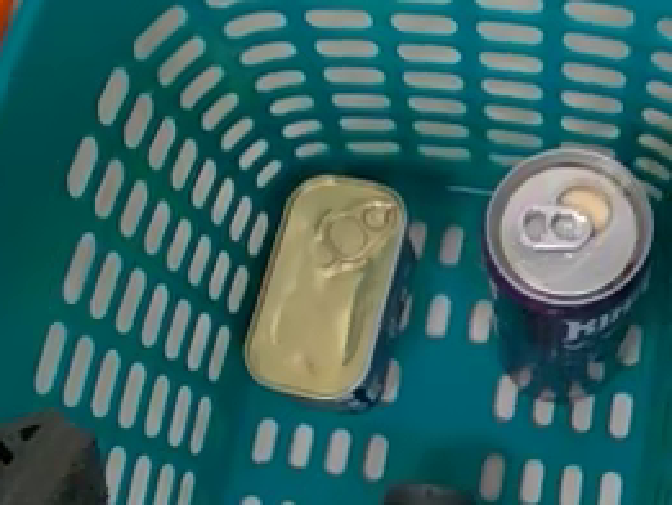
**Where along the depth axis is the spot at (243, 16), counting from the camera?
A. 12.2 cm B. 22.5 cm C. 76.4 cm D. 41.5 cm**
D

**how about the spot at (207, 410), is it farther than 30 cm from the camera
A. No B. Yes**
B

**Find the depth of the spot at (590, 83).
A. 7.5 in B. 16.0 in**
B

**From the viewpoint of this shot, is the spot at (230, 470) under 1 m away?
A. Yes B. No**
A

